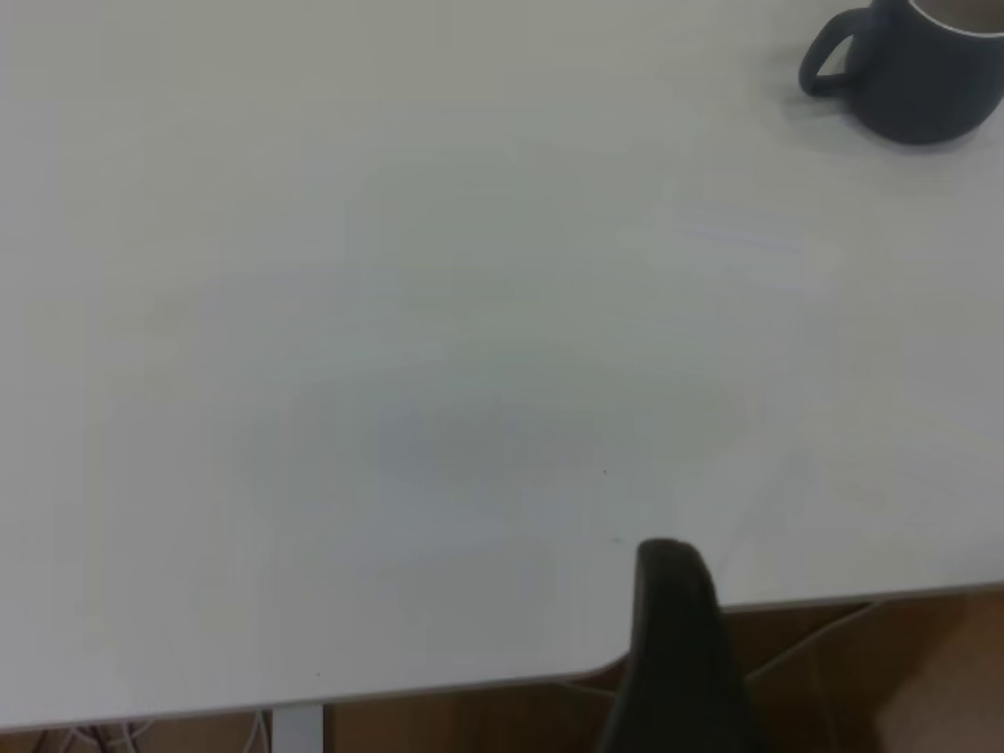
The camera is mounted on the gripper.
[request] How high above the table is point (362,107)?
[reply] approx. 0.000 m
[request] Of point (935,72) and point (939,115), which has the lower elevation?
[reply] point (939,115)
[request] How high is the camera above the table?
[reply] approx. 0.453 m
